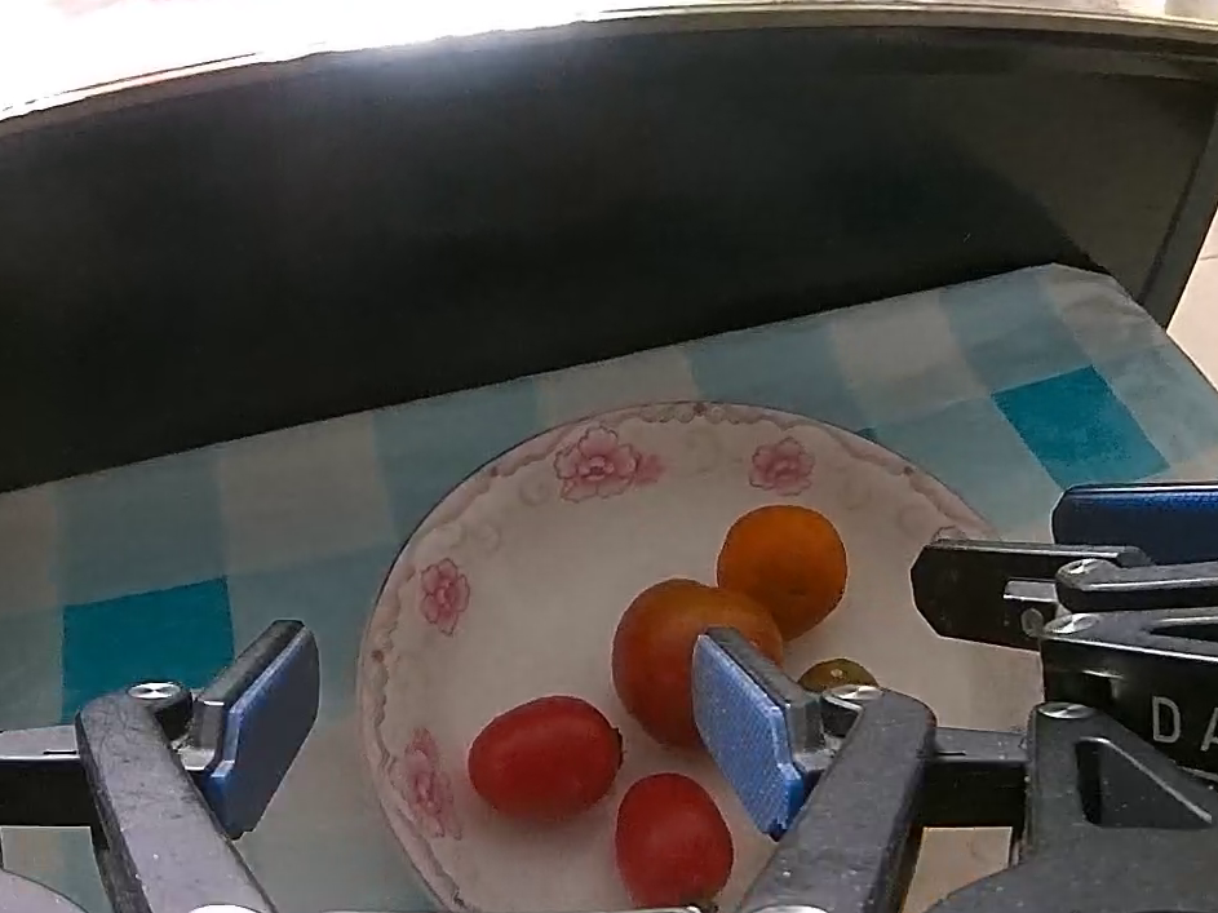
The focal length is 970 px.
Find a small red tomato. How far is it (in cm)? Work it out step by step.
Pixel: (547, 759)
Edges: (480, 793), (612, 727)
Span in the image = √((612 − 480)² + (793 − 727)²) = 148 px
Actual span ≈ 3.5 cm
Distance from the camera = focal length × actual span ÷ span in the image = 970 × 3.5 ÷ 148 = 22.9 cm
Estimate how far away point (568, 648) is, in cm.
25.6
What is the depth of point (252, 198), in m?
0.252
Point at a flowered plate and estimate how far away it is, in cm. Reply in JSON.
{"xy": [503, 602], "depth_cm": 26.1}
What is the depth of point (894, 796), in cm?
7.8
